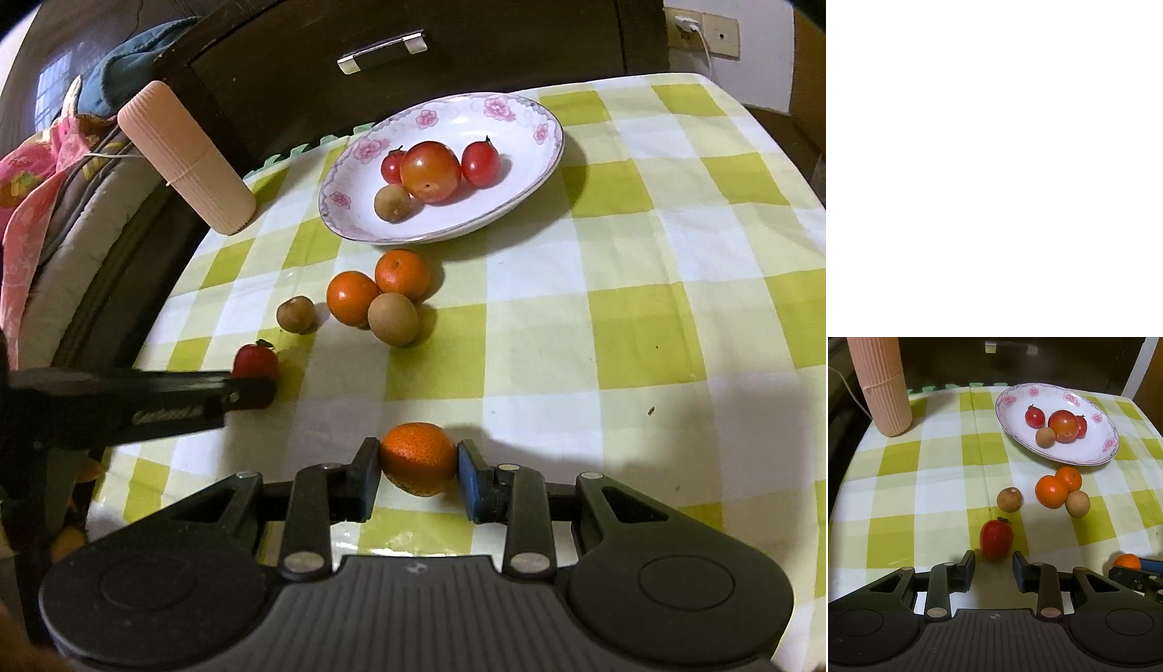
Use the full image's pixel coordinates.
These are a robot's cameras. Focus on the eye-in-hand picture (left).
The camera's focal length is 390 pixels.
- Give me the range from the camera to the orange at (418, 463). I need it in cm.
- The orange at (418, 463) sits about 13.0 centimetres away.
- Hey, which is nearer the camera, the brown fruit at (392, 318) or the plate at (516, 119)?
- I'd say the brown fruit.
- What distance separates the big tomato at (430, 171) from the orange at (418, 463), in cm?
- ~18.3 centimetres
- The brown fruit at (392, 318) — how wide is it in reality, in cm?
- 2.7 centimetres wide.
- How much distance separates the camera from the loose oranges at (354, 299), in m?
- Around 0.213 metres.
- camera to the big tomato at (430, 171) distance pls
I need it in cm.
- I'd estimate 22.5 centimetres.
